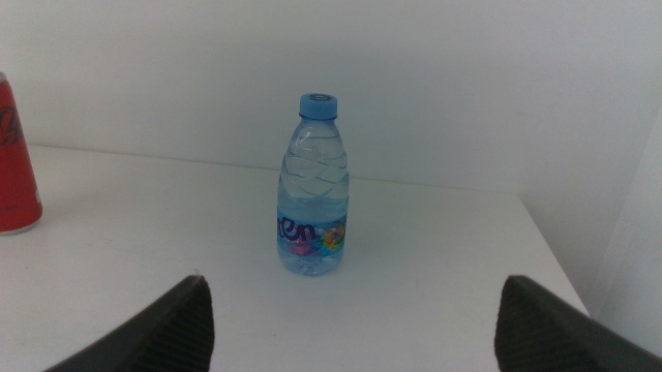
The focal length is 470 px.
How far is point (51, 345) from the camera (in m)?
0.341
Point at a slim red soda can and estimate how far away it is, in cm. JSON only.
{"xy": [19, 194], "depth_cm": 45.9}
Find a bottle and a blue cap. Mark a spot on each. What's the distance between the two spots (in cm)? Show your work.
Bottle: at (313, 182), depth ~ 40.0 cm
Blue cap: at (318, 104), depth ~ 38.0 cm
Difference in the image plane ~ 6.3 cm
Depth difference = 40.0 - 38.0 = 2.0 cm
Straight-line distance = sqrt(difference in the image plane**2 + depth difference**2) = sqrt(6.3**2 + 2.0**2) = 6.6 cm
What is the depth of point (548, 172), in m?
0.644
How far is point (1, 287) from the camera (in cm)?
38.7
